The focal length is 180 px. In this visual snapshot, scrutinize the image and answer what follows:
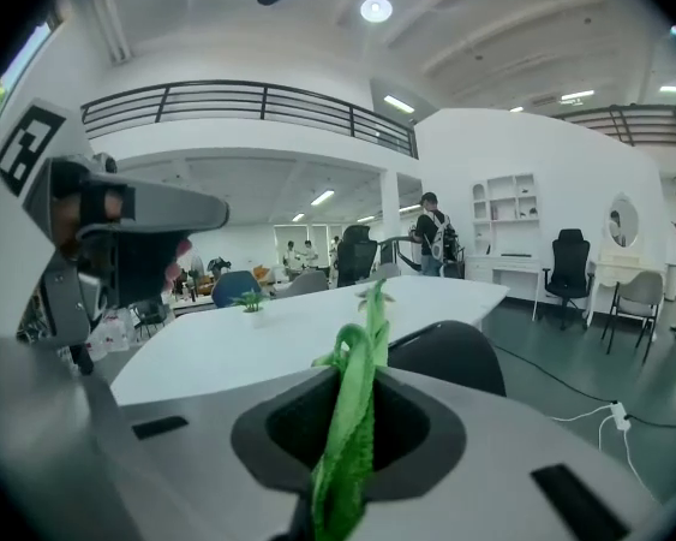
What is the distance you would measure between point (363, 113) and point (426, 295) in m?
3.724

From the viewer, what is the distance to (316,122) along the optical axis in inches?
95.84

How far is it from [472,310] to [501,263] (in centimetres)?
211.0

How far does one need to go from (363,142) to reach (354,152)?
0.277 m

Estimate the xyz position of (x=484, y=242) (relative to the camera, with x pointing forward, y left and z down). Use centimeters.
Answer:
(213.4, -210.6, -42.8)

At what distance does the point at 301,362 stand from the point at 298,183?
159.45 inches

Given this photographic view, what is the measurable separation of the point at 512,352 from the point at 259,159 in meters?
3.942

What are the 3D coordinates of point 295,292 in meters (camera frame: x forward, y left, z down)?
(1.302, 0.308, 0.161)

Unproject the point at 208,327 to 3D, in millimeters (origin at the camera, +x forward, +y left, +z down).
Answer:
(428, 356, 152)

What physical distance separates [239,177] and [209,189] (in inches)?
34.13

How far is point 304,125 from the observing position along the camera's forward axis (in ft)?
7.063

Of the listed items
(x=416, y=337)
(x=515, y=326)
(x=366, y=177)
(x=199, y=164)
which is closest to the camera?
(x=416, y=337)

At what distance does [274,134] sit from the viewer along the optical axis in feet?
6.585

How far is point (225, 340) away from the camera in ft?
1.157

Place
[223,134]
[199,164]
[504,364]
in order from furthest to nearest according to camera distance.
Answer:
[199,164] > [223,134] > [504,364]

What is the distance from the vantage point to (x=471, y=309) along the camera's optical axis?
41.1 cm

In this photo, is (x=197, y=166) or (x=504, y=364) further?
(x=197, y=166)

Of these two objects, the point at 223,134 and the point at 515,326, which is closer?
the point at 515,326

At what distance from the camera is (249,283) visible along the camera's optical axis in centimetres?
152.1

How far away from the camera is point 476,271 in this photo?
1983 millimetres

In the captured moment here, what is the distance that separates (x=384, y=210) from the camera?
300.9cm

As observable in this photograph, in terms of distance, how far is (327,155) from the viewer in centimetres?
234.2

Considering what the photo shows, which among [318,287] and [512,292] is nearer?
[318,287]
